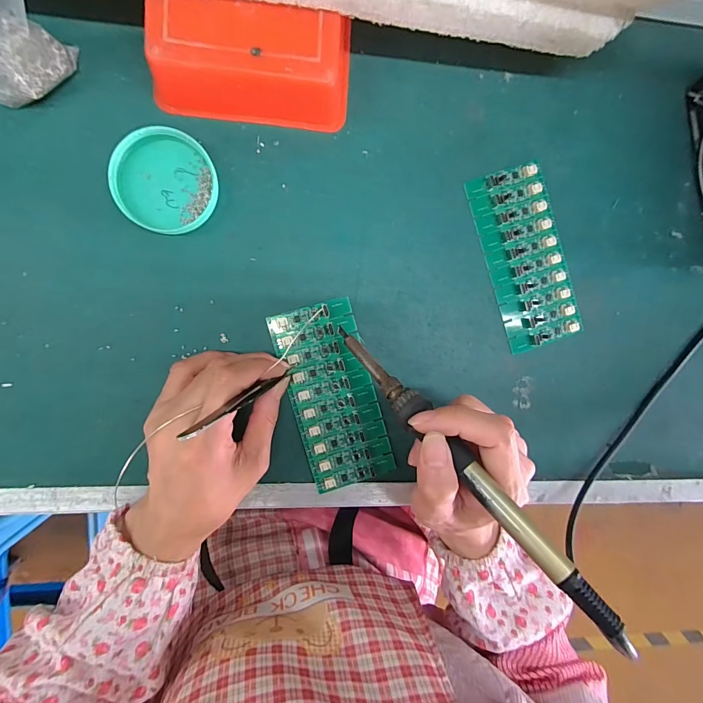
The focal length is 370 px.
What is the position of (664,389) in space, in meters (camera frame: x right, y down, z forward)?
(0.264, 0.032, 0.314)

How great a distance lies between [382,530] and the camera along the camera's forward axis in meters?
0.42

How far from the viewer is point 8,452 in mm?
263

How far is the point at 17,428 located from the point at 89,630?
0.14m

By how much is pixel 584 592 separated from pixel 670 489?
0.23 meters

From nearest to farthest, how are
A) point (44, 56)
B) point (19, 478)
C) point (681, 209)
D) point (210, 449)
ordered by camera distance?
1. point (210, 449)
2. point (44, 56)
3. point (19, 478)
4. point (681, 209)

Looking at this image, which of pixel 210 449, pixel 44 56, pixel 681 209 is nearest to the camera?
pixel 210 449

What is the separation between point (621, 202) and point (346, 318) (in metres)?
0.24

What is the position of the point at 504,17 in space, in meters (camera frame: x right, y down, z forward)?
(0.093, -0.202, 0.225)

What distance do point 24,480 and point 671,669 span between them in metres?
2.08

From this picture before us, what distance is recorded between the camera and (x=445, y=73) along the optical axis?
0.28 metres

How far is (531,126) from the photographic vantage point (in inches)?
11.38

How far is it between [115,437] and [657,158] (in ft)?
1.55

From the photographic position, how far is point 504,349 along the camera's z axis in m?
0.30

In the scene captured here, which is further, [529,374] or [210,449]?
[529,374]

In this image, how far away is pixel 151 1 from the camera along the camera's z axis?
21.7 centimetres

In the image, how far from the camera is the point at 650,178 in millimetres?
302

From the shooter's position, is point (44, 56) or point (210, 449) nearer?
point (210, 449)

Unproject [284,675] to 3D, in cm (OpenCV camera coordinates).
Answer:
(-4.0, 19.6, 22.6)

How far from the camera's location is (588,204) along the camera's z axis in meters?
0.30

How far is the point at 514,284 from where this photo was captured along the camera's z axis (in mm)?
296

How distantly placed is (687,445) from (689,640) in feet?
5.49

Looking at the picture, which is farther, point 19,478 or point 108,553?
point 19,478
